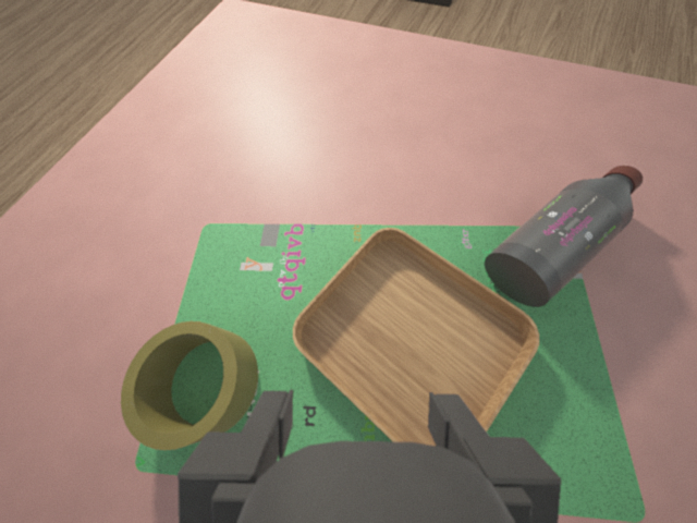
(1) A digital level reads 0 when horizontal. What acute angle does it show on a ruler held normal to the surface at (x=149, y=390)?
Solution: 0 deg
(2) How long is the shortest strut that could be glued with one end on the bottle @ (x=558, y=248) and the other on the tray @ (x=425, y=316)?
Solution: 0.015 m
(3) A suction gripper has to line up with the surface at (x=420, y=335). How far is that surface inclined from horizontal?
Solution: 0 deg
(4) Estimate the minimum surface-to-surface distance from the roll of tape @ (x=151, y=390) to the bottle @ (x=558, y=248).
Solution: 0.242 m
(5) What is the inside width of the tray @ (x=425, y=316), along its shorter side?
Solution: 0.150 m
